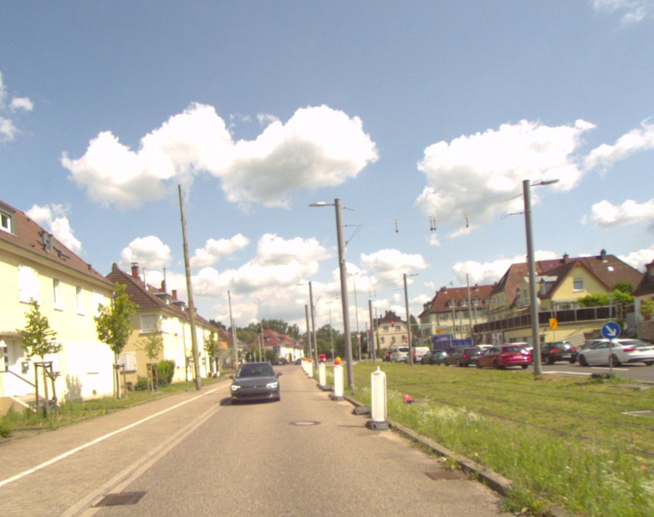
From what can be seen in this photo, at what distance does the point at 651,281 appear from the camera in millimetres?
43746

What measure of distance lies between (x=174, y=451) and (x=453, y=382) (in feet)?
57.9

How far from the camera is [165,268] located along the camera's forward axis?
47.7 metres

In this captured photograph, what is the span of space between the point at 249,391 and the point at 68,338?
10267mm

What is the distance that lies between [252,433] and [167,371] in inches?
1029

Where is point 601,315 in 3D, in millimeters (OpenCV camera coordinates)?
(25767, 5844, 48307)

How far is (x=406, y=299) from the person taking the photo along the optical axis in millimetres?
45037

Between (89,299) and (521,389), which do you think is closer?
(521,389)

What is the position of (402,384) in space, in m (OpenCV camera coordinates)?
(3.78, 6.50, 24.22)

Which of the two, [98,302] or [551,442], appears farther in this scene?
[98,302]

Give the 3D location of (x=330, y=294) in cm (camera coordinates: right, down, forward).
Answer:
(10, 354, 4511)

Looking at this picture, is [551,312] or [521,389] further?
[551,312]

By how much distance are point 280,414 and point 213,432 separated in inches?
124

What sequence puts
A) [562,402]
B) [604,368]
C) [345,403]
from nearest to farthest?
[562,402], [345,403], [604,368]

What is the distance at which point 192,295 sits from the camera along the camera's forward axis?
2669cm

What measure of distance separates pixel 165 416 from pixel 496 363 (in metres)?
21.6

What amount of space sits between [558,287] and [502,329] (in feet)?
23.5

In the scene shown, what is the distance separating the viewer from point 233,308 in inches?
2692

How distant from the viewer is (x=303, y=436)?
30.2 ft

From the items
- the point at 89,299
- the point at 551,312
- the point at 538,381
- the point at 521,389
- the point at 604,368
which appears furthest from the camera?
the point at 551,312

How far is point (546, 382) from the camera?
748 inches

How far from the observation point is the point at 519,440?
8.16 m

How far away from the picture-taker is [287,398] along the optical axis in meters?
18.2
